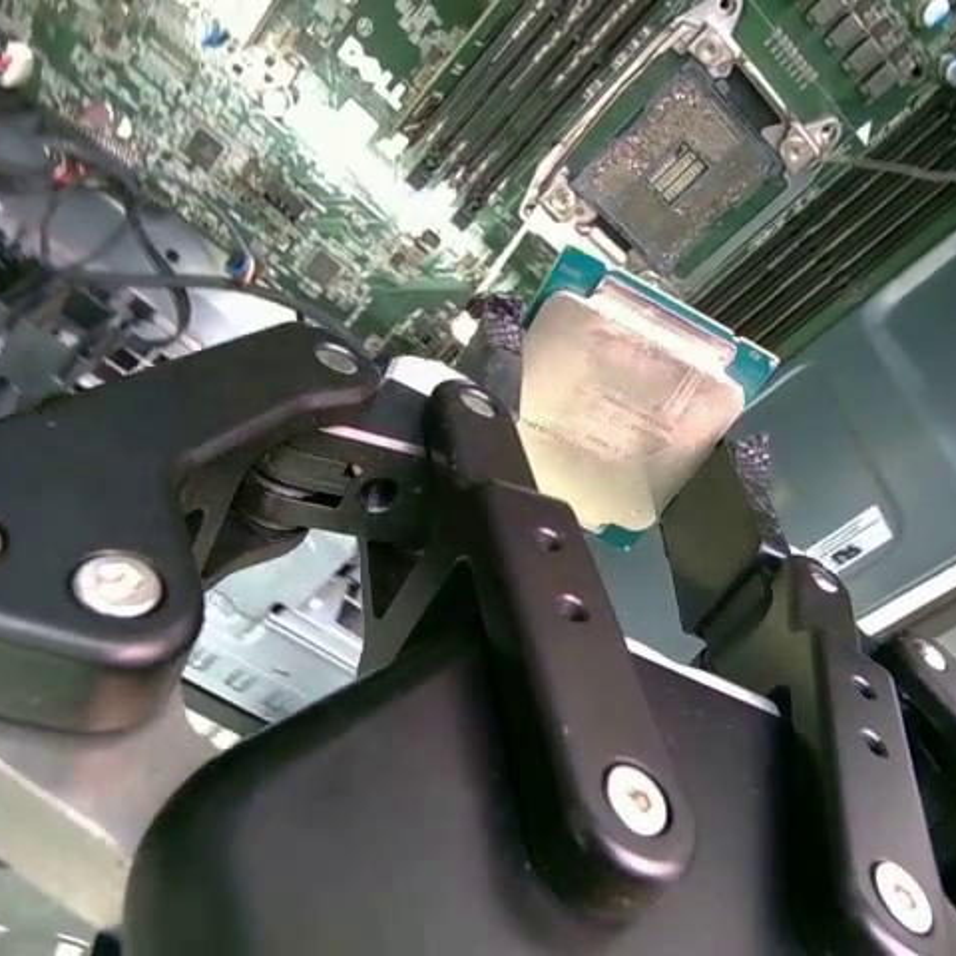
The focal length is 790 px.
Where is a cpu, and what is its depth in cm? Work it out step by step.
Pixel: (626, 389)
Edge pixels: (523, 351), (706, 456)
Apparent size = sqrt((706 - 523)**2 + (456 - 351)**2) = 211 px
Actual size ~ 4.1 cm
Distance = focal length * actual size / apparent size = 790 * 4.1 / 211 = 15.4 cm
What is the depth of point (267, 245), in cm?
30.8
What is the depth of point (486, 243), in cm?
30.5
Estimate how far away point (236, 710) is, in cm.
34.4
